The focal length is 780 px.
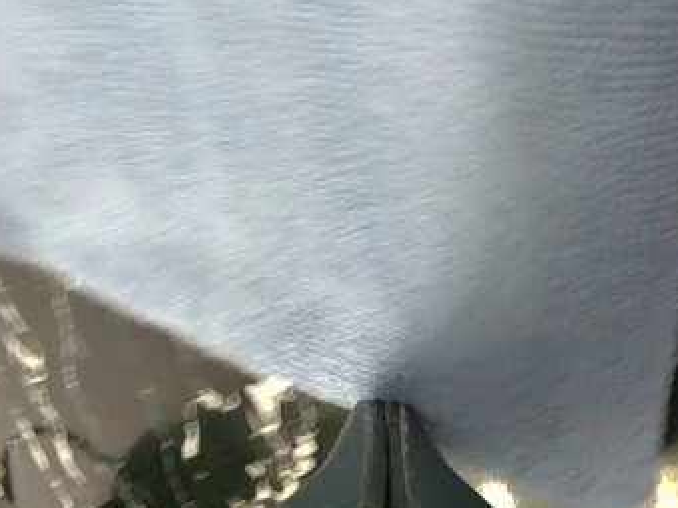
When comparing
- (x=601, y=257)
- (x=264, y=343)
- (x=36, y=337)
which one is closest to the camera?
(x=601, y=257)

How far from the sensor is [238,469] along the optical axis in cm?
24.4

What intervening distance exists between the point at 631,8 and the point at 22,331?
0.277m

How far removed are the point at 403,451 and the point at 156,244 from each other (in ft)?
0.277

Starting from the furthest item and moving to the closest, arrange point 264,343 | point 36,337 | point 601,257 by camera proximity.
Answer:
point 36,337 → point 264,343 → point 601,257

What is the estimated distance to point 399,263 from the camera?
0.132 meters

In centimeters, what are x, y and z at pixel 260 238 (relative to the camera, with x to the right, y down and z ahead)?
(-1.5, -0.3, 15.1)

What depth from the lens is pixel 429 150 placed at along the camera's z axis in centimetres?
12.0

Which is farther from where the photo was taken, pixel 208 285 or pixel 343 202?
pixel 208 285

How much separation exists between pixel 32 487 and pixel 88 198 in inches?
11.04

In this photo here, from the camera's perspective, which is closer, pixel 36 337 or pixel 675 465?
pixel 675 465

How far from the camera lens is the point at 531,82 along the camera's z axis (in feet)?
0.351

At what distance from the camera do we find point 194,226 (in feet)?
0.532

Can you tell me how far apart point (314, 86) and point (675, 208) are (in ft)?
0.196

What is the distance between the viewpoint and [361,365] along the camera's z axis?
0.147 meters

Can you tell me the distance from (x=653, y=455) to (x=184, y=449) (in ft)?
0.575

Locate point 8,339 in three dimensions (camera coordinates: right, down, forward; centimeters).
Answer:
(-13.5, 3.6, 32.9)

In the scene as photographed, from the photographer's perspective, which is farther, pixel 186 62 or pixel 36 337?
pixel 36 337

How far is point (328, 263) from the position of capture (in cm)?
14.3

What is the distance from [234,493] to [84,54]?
149 mm

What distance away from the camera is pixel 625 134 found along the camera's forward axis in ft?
0.344

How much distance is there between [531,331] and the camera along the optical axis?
4.83 inches

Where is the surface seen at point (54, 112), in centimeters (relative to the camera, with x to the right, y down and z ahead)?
(-6.1, -3.0, 17.7)
